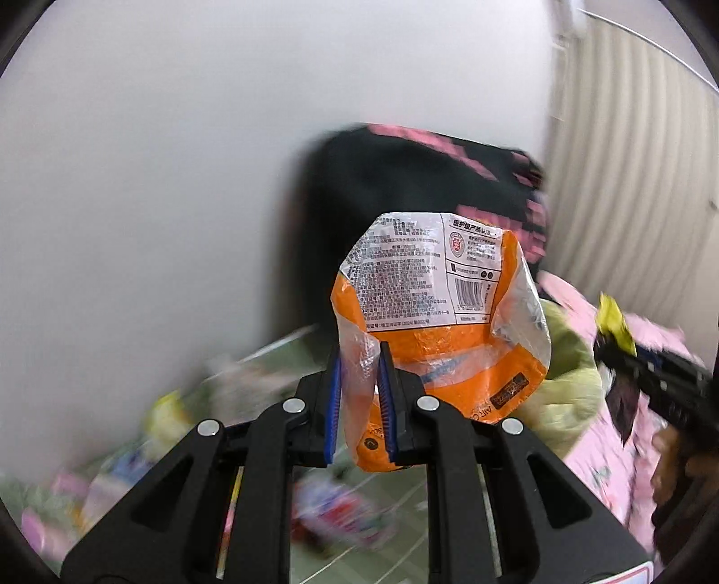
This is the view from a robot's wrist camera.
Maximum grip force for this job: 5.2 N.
Prompt: Am I right that the spot at pixel (558,108) is closer to the camera than the spot at pixel (199,348), or not? True or false?
Response: False

Prompt: How far away does the green checked bedding located at (382,494) sit from the point where this was shot?
Response: ~235 mm

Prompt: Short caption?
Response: Gripper holding an orange and clear wrapper

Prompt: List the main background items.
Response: White wall, pale curtain, black item with pink print, green checked bedding, pink fabric, scattered wrappers

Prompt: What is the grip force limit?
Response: The grip force limit is 5.2 N.

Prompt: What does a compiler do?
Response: A compiler translates source code into another form, usually machine code, that a computer can run.

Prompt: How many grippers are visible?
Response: Two grippers are visible, one in front and one at the right edge.

Prompt: Which of the spot at pixel (422,409) and the spot at pixel (344,90) is the camera farther from?
Response: The spot at pixel (344,90)

